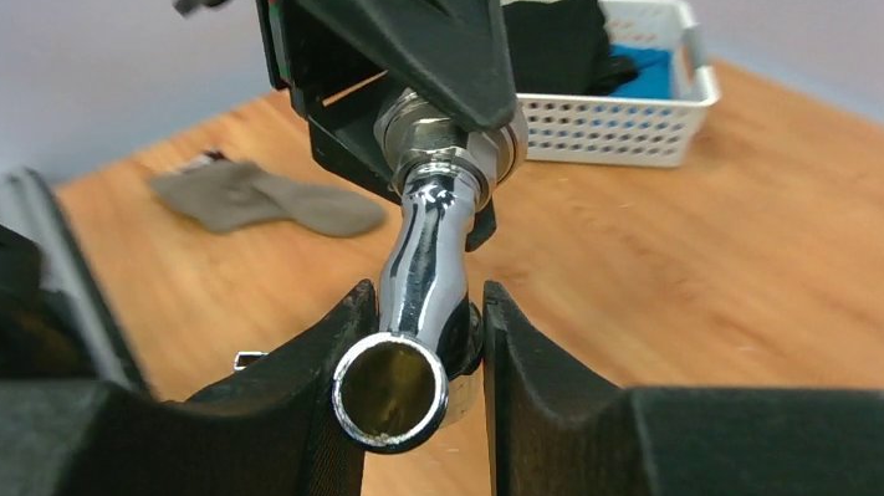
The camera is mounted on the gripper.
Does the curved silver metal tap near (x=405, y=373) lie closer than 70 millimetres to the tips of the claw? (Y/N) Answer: Y.
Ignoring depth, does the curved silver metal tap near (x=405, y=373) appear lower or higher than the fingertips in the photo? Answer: Lower.
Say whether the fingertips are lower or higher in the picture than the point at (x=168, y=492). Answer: Higher.
